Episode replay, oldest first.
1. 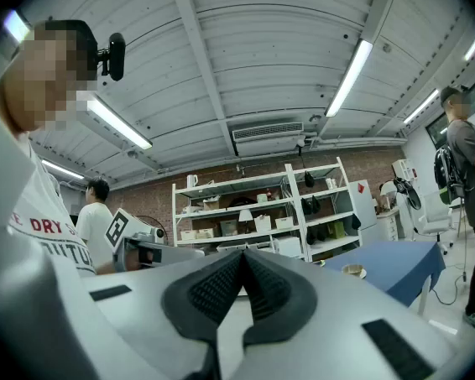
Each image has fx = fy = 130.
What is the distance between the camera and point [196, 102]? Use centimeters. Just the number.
151

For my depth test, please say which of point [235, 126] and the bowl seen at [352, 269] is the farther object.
point [235, 126]

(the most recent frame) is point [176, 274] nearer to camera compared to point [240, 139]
Yes

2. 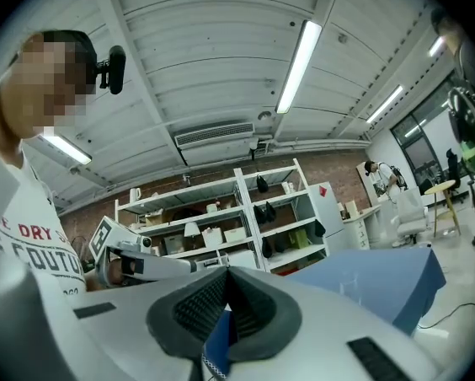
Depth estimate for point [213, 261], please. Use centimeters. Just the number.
126

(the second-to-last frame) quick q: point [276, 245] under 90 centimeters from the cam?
No

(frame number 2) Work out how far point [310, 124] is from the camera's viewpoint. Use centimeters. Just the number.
254

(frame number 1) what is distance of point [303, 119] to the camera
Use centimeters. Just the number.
203

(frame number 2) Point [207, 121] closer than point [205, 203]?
Yes

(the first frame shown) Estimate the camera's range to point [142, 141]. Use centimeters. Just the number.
153

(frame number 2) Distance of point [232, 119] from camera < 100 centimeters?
No

